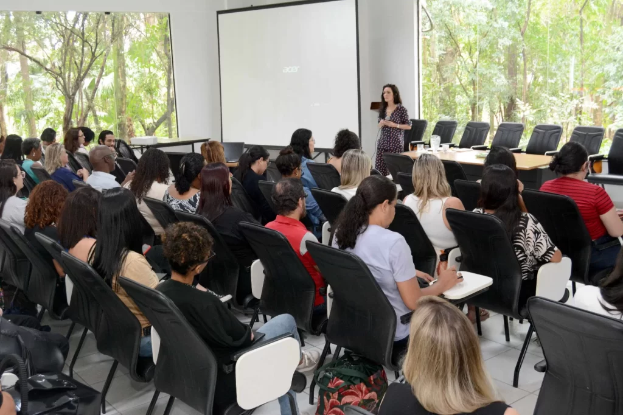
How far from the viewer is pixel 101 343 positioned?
3.18m

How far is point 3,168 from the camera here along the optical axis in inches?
180

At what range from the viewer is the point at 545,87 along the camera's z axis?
8914 mm

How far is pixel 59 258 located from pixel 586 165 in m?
3.47

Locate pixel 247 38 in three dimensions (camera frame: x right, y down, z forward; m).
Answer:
(-1.16, -3.09, 11.30)

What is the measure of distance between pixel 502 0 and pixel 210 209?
6759 mm

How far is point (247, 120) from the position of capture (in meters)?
11.7

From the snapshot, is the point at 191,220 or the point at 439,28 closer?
the point at 191,220

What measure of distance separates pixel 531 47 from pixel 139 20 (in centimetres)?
704

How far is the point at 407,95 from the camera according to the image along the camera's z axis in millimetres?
10344

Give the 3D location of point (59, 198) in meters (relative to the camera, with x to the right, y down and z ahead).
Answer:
(-1.65, -0.06, 4.05)

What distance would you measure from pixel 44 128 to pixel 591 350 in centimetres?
1104

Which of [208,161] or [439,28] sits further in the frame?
[439,28]

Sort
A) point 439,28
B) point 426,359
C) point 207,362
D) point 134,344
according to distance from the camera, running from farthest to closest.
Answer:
point 439,28
point 134,344
point 207,362
point 426,359

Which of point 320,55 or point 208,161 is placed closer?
point 208,161

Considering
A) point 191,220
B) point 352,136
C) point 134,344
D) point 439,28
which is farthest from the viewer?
point 439,28

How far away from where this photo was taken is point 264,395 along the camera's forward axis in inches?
100

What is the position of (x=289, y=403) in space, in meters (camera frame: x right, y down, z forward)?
(-0.10, 0.91, 2.85)

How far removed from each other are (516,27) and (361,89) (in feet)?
8.35

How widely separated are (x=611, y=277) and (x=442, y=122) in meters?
7.36

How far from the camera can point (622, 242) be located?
13.6 ft

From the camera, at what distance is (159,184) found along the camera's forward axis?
16.8 ft

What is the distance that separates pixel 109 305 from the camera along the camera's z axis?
297cm
